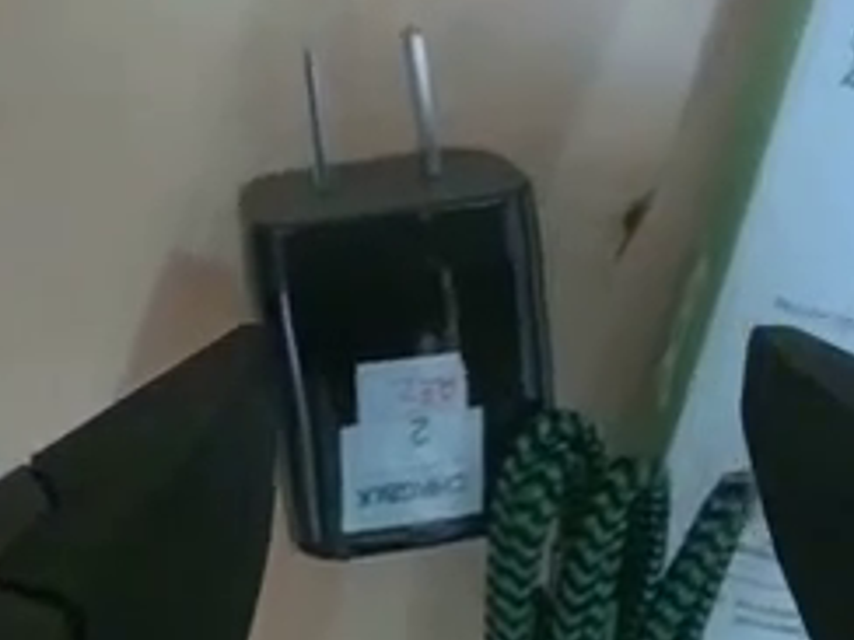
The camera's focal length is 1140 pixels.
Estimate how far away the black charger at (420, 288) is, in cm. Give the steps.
Actual size: about 3.0 cm
Edge pixels: (262, 316), (541, 267)
Size in pixels = sqrt((541 - 262)^2 + (316 - 267)^2) = 283 px
Depth = focal length * actual size / size in pixels = 1140 * 3.0 / 283 = 12.1 cm
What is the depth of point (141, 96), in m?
0.144
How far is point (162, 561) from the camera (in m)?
0.071
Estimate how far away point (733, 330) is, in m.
0.143
